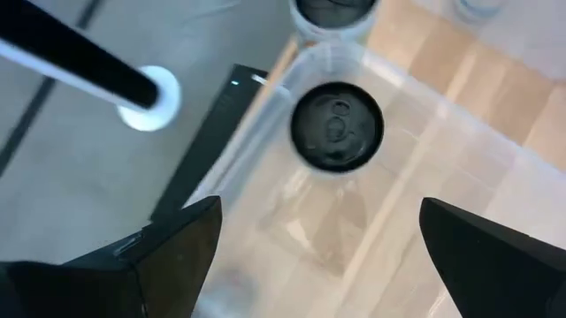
| hand-frame displacement to the silver-grey can seen at (337, 126) | right: 22 mm, up: 16 mm, forward: 77 mm |
